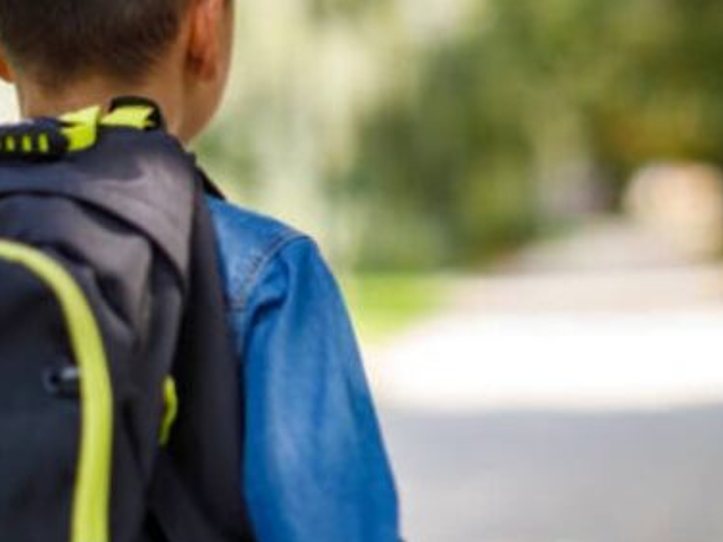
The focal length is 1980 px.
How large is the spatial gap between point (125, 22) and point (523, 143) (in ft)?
89.3

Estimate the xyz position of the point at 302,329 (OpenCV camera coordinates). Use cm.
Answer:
(-5, 5, 161)

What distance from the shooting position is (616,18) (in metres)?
27.4

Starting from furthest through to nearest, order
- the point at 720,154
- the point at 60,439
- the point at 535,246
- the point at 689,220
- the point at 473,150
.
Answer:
1. the point at 689,220
2. the point at 535,246
3. the point at 720,154
4. the point at 473,150
5. the point at 60,439

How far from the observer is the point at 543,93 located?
31869 millimetres

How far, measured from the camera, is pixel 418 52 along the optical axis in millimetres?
23600

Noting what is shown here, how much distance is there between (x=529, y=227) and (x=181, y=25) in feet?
125

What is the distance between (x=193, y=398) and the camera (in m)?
1.61

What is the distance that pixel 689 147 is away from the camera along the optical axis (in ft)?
119

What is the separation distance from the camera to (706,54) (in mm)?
22864

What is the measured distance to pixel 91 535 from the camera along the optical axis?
1.50m

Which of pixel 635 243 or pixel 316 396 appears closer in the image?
pixel 316 396

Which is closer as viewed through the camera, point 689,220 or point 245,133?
point 245,133

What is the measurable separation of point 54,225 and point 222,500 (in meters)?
0.26

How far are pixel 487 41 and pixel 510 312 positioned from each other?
4.35 m

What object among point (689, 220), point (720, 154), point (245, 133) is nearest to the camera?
point (245, 133)

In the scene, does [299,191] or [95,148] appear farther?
[299,191]

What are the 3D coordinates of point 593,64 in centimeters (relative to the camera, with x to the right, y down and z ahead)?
(351, -314, 2990)

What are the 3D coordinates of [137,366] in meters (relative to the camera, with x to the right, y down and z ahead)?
(-0.17, 0.07, 1.55)

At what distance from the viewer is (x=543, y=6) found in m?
32.4

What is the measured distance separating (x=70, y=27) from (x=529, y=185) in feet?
99.8

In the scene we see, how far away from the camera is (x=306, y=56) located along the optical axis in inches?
861

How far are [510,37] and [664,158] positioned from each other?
1535 cm
